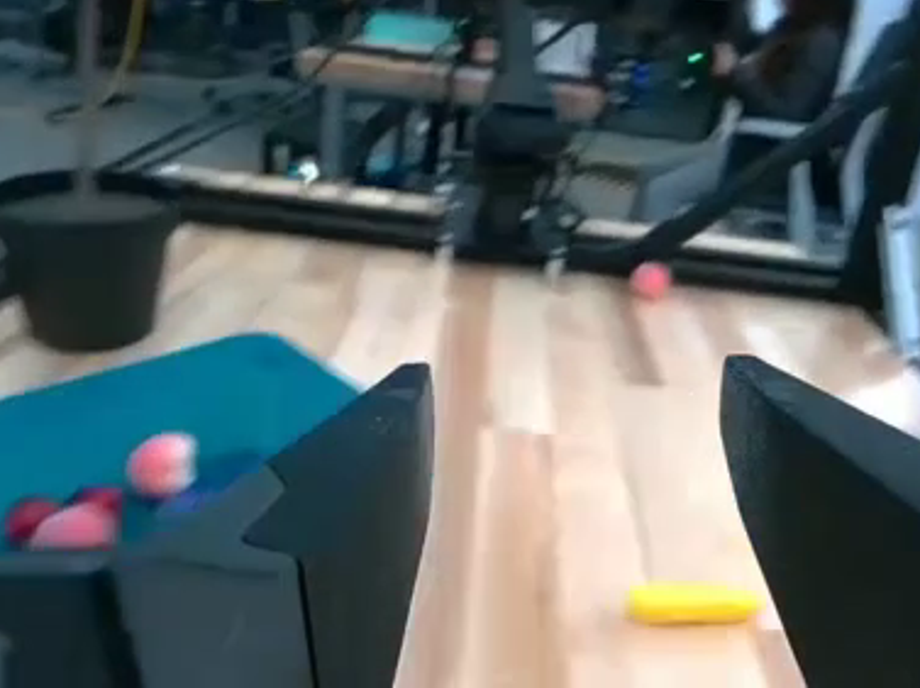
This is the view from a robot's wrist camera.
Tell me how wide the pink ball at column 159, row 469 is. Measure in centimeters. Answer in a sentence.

The physical width of the pink ball at column 159, row 469 comes out to 3.2 cm.

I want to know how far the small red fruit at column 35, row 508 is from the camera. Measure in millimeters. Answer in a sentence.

Seen from the camera, the small red fruit at column 35, row 508 lies at a depth of 359 mm.

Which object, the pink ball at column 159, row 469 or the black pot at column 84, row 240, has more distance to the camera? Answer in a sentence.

Depth comparison of the pink ball at column 159, row 469 and the black pot at column 84, row 240: the farther is the black pot.

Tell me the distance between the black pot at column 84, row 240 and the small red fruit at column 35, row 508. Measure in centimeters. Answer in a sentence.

As the crow flies, the black pot at column 84, row 240 to the small red fruit at column 35, row 508 is 18.6 cm.

